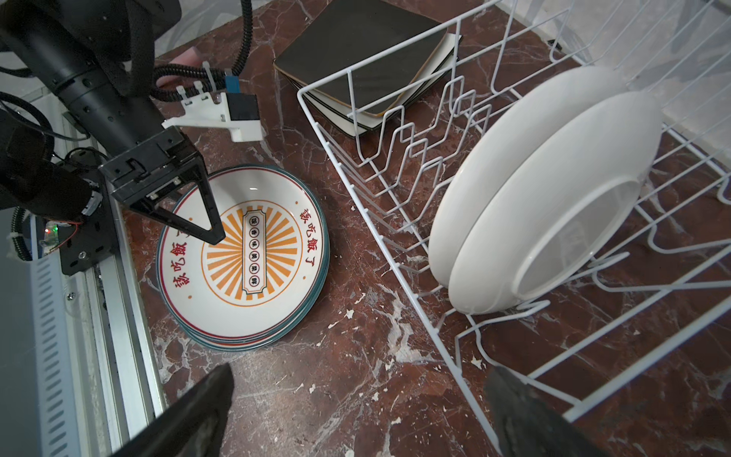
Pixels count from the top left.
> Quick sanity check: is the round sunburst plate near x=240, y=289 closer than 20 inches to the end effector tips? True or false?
true
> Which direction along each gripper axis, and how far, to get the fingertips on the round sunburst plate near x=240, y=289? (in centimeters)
Go 13.6 centimeters to the left, 11.0 centimeters down and 18.5 centimeters forward.
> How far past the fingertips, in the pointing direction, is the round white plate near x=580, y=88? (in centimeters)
11.4 centimeters along the approach axis.
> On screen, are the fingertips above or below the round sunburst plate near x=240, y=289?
In the photo, the fingertips are below the round sunburst plate near x=240, y=289.
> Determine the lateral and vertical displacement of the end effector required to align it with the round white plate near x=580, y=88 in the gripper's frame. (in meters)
In the gripper frame, pointing the fingers straight at the round white plate near x=580, y=88 calls for a shift of 0.139 meters to the right and 0.090 meters up.
